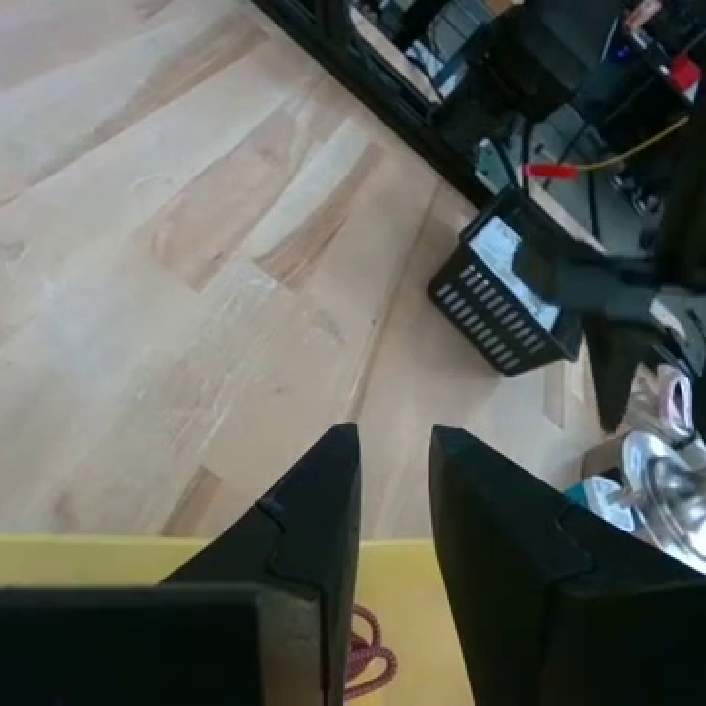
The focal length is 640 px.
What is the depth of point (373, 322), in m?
0.398
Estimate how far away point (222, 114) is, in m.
0.419
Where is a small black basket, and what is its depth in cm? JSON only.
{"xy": [526, 334], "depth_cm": 43.2}
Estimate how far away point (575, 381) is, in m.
0.531
